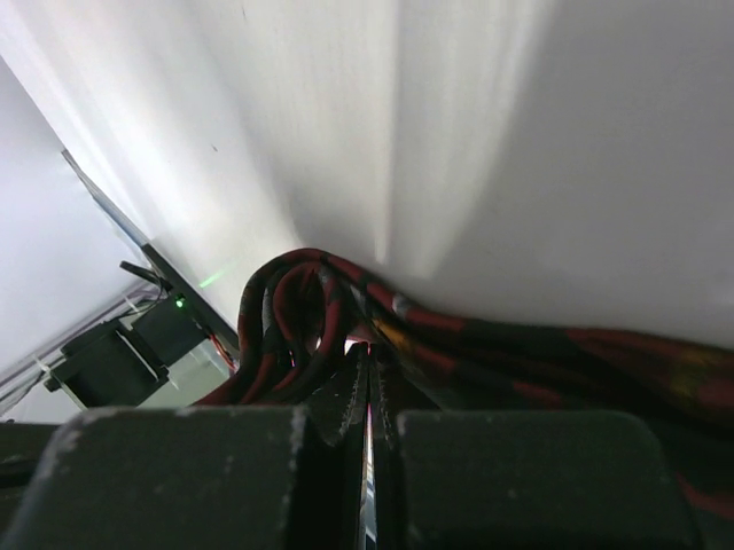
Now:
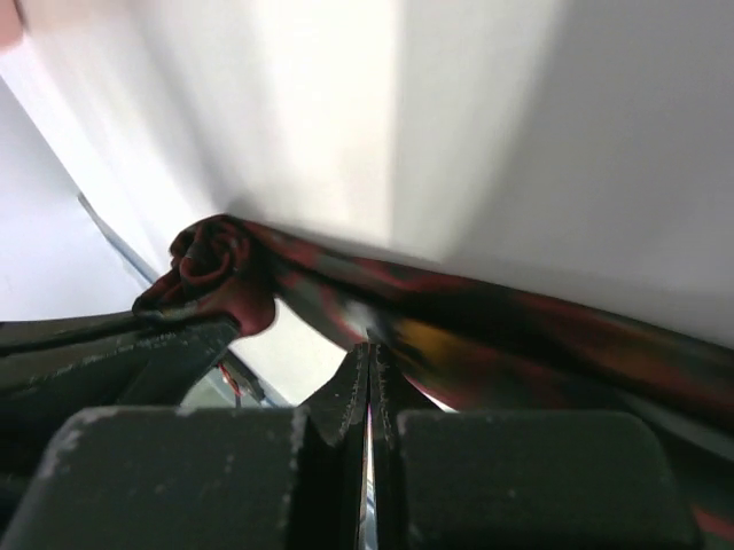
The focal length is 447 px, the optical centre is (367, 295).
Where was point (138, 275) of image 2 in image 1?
[128, 239]
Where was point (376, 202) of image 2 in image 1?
[387, 50]
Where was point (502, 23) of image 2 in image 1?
out of view
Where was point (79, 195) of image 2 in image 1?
[64, 151]
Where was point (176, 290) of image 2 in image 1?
moved
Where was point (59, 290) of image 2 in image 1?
[44, 253]
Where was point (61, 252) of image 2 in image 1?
[45, 212]
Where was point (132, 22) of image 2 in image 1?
out of view
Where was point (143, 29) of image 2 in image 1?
out of view
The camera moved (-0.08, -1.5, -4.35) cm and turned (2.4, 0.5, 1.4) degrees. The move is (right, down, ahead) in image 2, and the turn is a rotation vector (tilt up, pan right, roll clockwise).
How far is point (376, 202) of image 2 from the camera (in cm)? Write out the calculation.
In image 1: (387, 50)
Lens distortion: small
Corrected for the turn = (387, 50) rotated by (-2.4, -0.5, -1.4) degrees = (377, 74)
Disparity in y = 74 - 202 = -128 px
Pixels from centre = 74 - 295 = -221 px
Depth = (focal length × move down - pixels from centre × move ahead) / disparity = (447 × (-1.5) - (-221) × (-4.35)) / (-128) = (-670.5 - 961.35) / (-128) = -1631.85 / (-128) = 12.7 cm
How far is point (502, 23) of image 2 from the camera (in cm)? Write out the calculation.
In image 1: out of view, so can't triangulate
Estimated depth ≈ 6.7 cm
